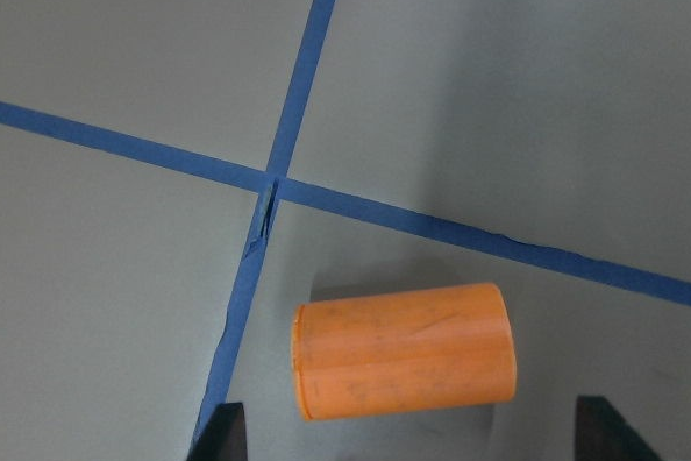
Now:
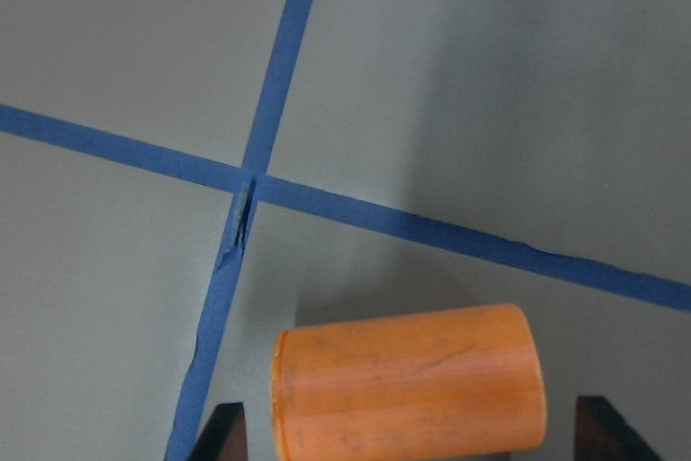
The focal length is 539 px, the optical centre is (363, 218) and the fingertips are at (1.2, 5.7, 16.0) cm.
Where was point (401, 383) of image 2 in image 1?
[397, 342]
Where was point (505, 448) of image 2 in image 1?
[484, 399]
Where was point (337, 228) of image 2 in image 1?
[349, 223]
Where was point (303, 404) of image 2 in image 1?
[318, 359]
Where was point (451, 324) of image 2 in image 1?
[439, 297]
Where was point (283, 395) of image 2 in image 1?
[302, 352]
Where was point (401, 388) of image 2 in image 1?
[398, 346]
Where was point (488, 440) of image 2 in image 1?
[469, 391]
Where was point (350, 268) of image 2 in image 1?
[360, 257]
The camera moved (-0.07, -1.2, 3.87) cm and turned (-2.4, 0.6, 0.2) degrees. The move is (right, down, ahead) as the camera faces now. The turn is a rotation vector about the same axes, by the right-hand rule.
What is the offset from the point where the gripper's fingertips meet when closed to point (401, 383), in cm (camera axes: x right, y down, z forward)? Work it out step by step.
Match in image 1: (397, 342)
Lens distortion: small
With the camera's turn undone = (397, 342) rotated by (2.4, -0.6, -0.2) degrees = (391, 318)
Parallax in y = 318 - 383 = -65 px
Pixels from centre = 318 - 218 = 100 px
Depth = (focal length · move down - pixels from centre · move ahead) / parallax = (539 · (-1.2) - 100 · 3.87) / (-65) = (-646.8 - 387) / (-65) = -1033.8 / (-65) = 15.9 cm
Right of the camera = (x - centre x) · depth / focal length = (401 - 363) · 15.9 / 539 = 1.1 cm
Down from the camera = (y - centre y) · depth / focal length = (383 - 218) · 15.9 / 539 = 4.9 cm
From the fingertips = (right, down, depth) - fingertips = (1.1, 4.9, 15.9) - (1.2, 5.7, 16.0) = (-0.1, -0.8, -0.1) cm
Between the fingers? yes
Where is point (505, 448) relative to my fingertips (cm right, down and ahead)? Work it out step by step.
Match in image 1: (484, 399)
Lens distortion: small
With the camera's turn undone = (484, 399) rotated by (2.4, -0.6, -0.2) degrees = (477, 373)
Parallax in y = 373 - 448 = -75 px
Pixels from centre = 373 - 218 = 155 px
Depth = (focal length · move down - pixels from centre · move ahead) / parallax = (539 · (-1.2) - 155 · 3.87) / (-75) = (-646.8 - 599.85) / (-75) = -1246.65 / (-75) = 16.6 cm
Right of the camera = (x - centre x) · depth / focal length = (505 - 363) · 16.6 / 539 = 4.4 cm
Down from the camera = (y - centre y) · depth / focal length = (448 - 218) · 16.6 / 539 = 7.1 cm
From the fingertips = (right, down, depth) - fingertips = (4.4, 7.1, 16.6) - (1.2, 5.7, 16.0) = (3.2, 1.4, 0.6) cm
Between the fingers? maybe
